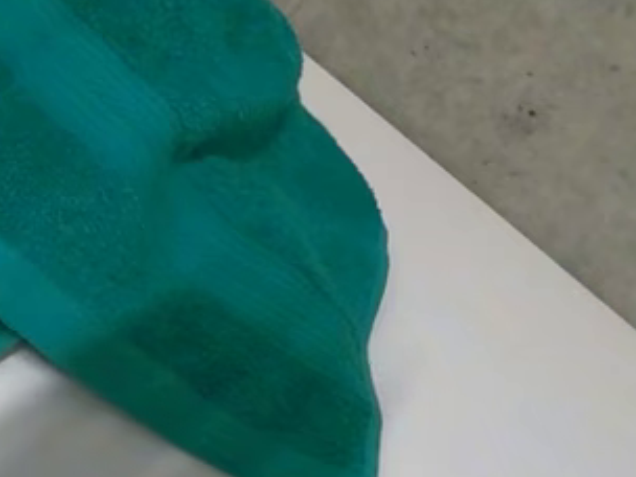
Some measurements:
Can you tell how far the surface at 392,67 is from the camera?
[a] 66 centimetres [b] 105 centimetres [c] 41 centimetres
[a]
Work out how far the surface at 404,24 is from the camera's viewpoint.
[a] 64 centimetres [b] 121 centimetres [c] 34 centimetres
[a]
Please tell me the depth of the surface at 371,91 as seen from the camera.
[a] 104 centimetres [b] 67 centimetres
[b]
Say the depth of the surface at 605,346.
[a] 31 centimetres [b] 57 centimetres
[b]
